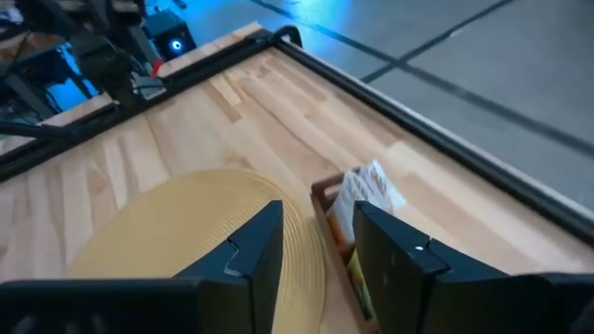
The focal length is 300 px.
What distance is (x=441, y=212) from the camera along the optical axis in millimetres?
375

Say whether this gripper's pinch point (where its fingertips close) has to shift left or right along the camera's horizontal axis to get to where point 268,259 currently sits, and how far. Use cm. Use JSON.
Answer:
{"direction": "left", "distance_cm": 1.7}

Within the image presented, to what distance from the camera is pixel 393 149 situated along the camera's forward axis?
0.459 metres

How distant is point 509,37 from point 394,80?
0.850m

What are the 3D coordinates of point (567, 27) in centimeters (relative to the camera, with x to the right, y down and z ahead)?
(175.9, -89.3, 193.2)

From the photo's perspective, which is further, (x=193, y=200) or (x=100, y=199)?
(x=100, y=199)

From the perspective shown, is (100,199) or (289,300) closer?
(289,300)

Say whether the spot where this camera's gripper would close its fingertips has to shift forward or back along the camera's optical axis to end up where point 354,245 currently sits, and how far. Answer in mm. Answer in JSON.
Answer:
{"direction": "forward", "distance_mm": 208}

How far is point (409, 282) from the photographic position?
2.68 inches

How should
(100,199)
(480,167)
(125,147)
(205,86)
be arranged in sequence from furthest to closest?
(205,86) → (125,147) → (100,199) → (480,167)

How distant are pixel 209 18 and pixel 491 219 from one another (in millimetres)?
3663

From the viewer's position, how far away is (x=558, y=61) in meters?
1.740

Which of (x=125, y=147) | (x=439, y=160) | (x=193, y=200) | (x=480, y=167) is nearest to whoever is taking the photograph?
(x=480, y=167)

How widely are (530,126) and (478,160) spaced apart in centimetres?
142.8

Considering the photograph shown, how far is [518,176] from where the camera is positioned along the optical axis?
1.208 ft

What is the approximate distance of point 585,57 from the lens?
172.2 centimetres

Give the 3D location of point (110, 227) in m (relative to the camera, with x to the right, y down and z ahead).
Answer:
(-0.285, 0.096, 0.467)

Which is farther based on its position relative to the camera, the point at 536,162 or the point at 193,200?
the point at 536,162

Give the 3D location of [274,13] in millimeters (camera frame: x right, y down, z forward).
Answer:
(-205, -1545, 3051)

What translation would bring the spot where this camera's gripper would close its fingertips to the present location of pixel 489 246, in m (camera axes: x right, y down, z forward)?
(0.208, 0.072, 0.227)

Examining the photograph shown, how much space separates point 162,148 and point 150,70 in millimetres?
239

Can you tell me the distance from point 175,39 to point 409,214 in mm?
2183

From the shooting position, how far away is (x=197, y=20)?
11.070 feet

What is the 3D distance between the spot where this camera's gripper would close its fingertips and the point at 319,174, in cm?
34.7

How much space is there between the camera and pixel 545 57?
5.855 ft

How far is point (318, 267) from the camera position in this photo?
0.360 m

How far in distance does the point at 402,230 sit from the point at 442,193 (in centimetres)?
35.3
